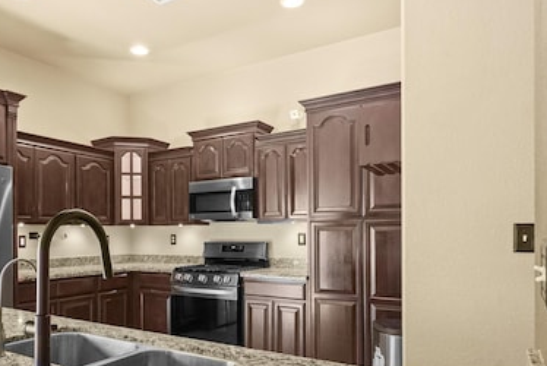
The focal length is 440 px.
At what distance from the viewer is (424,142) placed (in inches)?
65.4

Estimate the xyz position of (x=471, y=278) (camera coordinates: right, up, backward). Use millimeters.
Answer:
(659, -332, -1579)

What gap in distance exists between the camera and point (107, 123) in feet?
16.8

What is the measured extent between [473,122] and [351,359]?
2155 millimetres

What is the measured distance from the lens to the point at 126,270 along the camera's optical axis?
14.1ft

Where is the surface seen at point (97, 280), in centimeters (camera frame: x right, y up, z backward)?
(-169, -93, -395)

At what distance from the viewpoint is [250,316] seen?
3.67 m

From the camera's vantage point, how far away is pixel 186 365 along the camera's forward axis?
46.6 inches

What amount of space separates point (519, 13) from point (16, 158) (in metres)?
3.59

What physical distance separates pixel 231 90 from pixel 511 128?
3.59 meters

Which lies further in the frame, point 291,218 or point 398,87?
point 291,218

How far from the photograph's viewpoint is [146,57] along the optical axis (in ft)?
14.3

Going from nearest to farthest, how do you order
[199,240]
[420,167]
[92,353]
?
1. [92,353]
2. [420,167]
3. [199,240]

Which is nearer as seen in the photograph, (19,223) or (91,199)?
(19,223)

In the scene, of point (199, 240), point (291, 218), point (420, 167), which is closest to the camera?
point (420, 167)

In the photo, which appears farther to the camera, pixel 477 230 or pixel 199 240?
pixel 199 240

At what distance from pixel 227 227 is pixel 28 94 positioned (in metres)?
2.39

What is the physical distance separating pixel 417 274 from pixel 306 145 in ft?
7.46

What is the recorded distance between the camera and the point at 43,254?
38.6 inches

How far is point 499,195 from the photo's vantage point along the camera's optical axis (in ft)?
5.16

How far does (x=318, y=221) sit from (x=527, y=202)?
6.44 ft

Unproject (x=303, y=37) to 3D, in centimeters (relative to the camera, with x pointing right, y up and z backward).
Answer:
(23, 127, -415)

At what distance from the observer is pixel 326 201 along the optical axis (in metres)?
3.42
